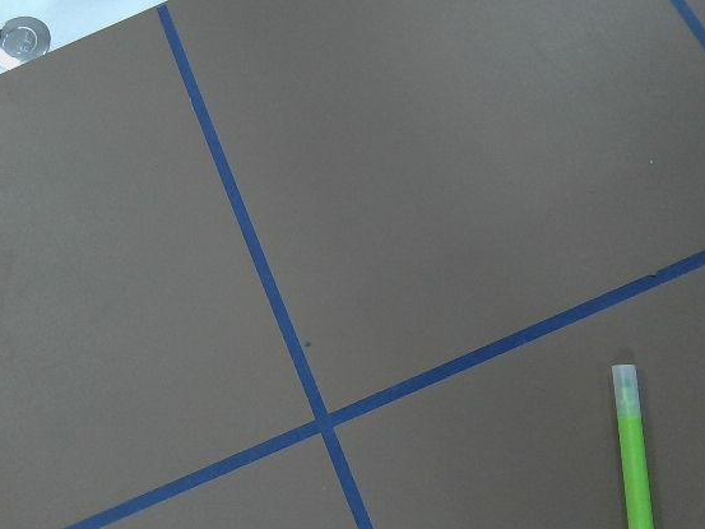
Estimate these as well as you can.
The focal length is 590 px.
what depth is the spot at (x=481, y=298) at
45.1 cm

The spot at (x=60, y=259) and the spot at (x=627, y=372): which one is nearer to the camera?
the spot at (x=627, y=372)

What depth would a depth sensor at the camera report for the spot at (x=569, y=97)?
48.4 cm

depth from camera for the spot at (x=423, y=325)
45.0 cm

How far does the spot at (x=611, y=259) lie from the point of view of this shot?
45.0 cm

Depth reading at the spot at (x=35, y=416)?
45.7 cm

